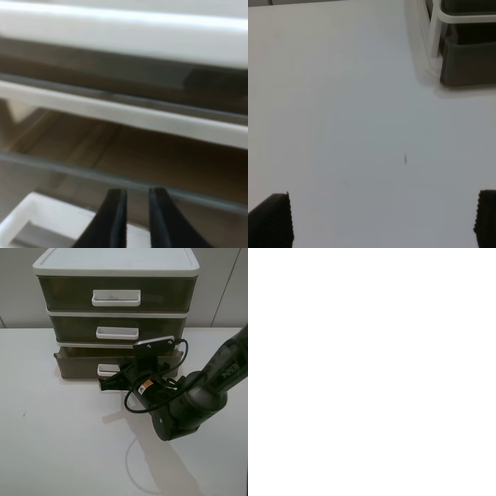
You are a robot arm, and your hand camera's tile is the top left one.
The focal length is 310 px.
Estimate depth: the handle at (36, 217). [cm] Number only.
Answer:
24.8
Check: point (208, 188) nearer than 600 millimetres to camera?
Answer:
yes
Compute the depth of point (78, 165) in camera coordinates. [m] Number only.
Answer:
0.288
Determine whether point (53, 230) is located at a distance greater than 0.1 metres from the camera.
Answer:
yes
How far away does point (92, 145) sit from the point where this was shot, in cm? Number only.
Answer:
30.7
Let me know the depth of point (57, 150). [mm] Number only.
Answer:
304
